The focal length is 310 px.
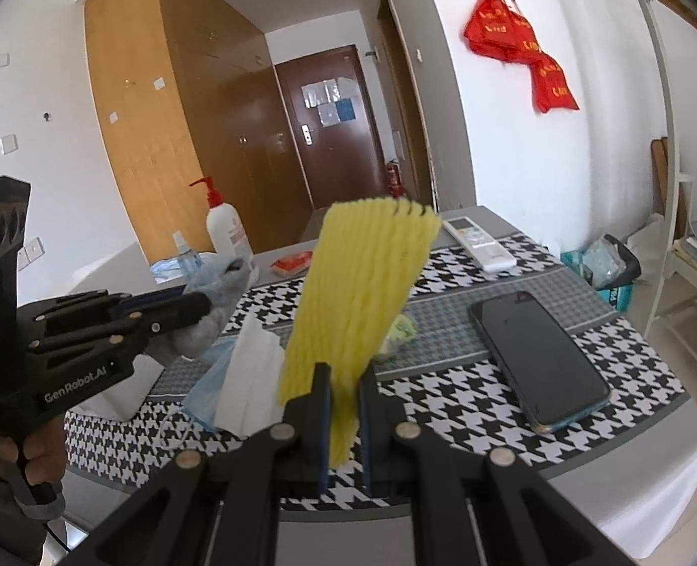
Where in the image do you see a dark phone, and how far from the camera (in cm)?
(538, 357), 21.3 cm

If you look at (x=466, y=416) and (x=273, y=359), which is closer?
(x=466, y=416)

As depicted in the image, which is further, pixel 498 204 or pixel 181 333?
pixel 498 204

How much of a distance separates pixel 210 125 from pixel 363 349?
5.973ft

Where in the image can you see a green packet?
[401, 331]

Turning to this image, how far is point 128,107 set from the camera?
112.6 centimetres

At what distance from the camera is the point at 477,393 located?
0.218 m

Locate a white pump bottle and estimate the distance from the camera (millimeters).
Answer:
(224, 231), 442 millimeters

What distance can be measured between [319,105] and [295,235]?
5.827 ft

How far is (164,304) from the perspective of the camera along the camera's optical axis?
149 mm

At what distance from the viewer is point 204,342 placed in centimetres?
16.5

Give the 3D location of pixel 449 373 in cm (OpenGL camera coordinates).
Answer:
(8.6, -7.6, -24.4)

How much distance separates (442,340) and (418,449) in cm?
23.0

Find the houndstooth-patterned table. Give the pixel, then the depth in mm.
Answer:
[443, 402], 220 mm

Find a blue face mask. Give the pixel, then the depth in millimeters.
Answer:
(206, 381), 250 millimeters

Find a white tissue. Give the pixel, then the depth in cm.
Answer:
(247, 377), 26.4 cm

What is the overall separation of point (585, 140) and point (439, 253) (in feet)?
4.660

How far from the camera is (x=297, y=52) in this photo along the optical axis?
296.3cm

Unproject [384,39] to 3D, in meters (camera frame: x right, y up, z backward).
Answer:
(0.321, 2.140, -2.063)

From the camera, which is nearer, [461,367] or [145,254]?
[461,367]

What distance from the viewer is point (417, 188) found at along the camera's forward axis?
2779mm

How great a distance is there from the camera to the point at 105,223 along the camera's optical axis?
1245 millimetres

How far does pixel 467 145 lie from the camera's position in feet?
3.938
